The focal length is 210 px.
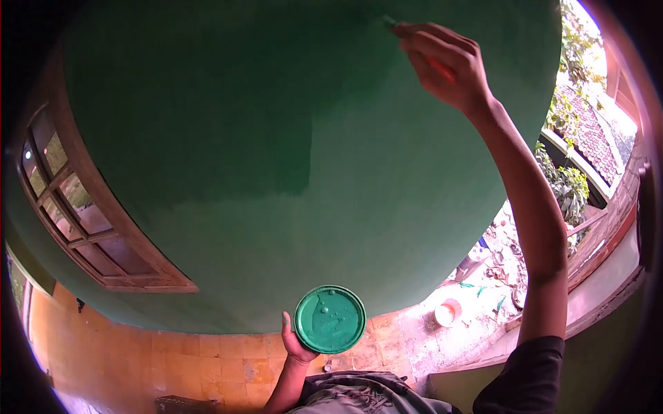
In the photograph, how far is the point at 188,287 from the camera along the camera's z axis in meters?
0.700

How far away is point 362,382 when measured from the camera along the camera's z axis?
1.089 ft

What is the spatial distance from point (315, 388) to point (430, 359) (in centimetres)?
127.6

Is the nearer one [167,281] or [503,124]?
[503,124]

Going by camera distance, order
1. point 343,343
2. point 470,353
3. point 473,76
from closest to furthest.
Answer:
point 473,76 < point 343,343 < point 470,353

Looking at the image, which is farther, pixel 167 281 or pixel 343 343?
pixel 167 281

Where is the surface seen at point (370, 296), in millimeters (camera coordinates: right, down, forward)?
(207, 404, 1020)

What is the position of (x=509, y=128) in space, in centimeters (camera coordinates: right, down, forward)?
(21.1, -10.5, 16.3)

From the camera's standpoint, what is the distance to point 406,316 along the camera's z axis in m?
1.433

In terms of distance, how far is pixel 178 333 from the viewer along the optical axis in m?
1.219

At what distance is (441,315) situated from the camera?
1.297 m

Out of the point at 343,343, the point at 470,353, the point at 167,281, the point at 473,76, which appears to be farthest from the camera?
the point at 470,353

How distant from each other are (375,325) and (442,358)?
629mm

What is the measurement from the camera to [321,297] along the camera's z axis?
518 millimetres

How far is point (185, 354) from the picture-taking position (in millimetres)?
1116

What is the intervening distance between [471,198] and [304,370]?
0.685 metres

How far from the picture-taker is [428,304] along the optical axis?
1504mm

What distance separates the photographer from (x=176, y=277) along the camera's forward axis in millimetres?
633

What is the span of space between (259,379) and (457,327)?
1.548 metres

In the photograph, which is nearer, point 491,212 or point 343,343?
point 343,343

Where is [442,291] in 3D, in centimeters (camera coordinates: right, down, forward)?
(95.9, 63.5, 154.6)

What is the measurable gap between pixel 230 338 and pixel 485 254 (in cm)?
213.8

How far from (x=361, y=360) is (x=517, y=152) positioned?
1.514 meters
